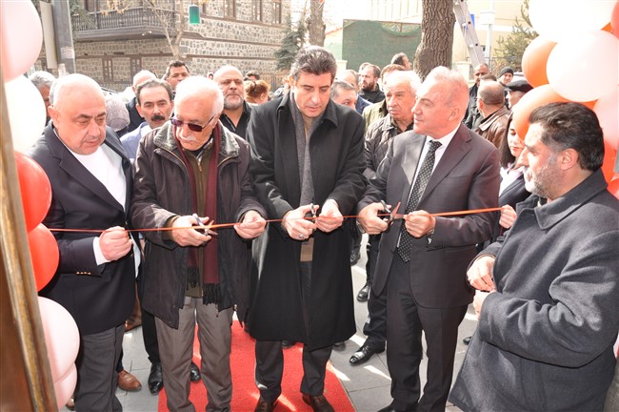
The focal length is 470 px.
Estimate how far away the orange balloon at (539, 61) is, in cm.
276.8
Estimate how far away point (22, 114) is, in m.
2.051
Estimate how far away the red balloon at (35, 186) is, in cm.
187.7
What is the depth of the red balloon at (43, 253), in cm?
203.7
